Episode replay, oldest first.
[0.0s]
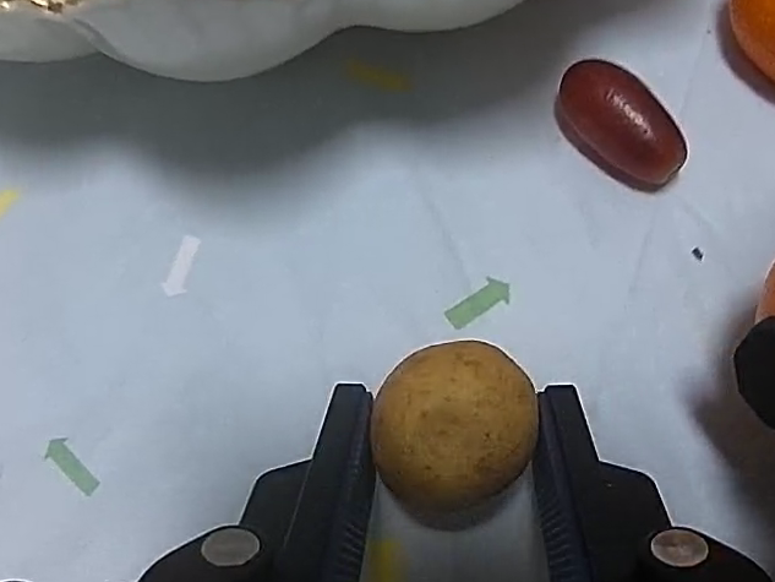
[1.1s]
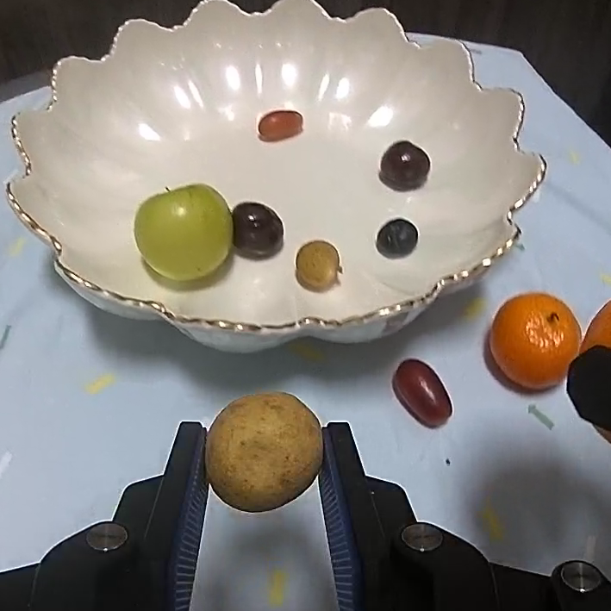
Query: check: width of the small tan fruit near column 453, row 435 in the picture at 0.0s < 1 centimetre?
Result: no
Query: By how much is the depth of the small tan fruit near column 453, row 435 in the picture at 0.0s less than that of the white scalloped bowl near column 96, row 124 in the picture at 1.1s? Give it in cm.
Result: 20.2 centimetres
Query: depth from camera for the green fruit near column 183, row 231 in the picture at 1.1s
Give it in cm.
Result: about 23.9 centimetres
